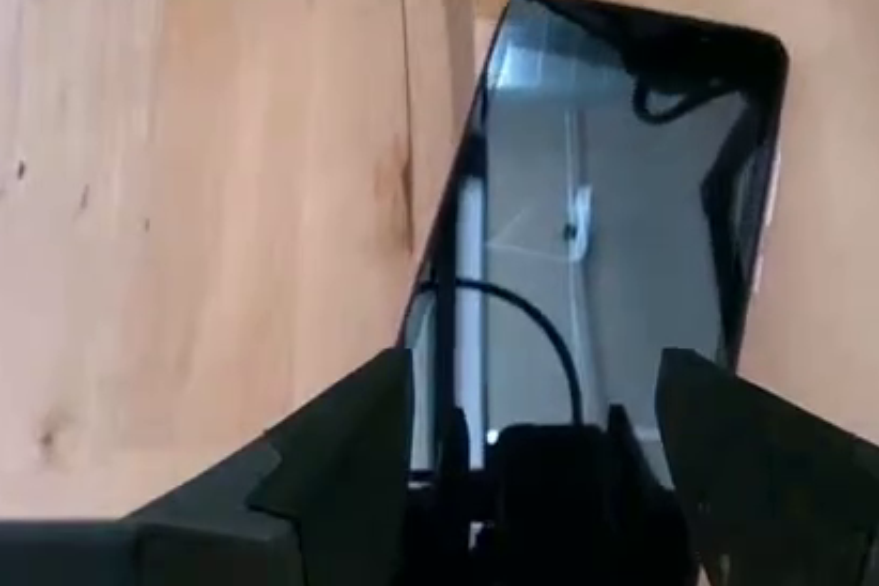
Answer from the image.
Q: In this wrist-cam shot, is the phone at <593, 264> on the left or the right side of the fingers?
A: Right
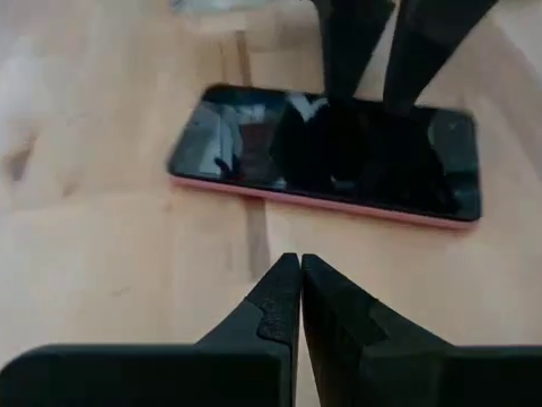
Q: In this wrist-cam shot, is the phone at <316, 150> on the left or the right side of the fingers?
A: Right
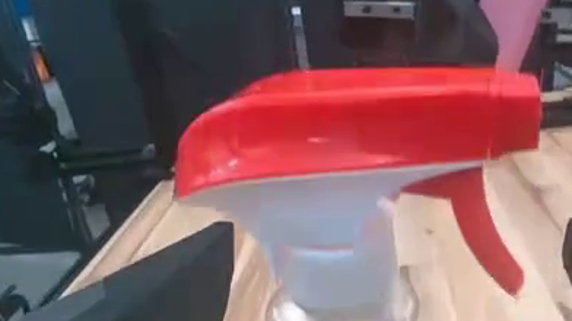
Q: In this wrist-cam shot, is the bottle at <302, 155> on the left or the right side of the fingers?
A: Left
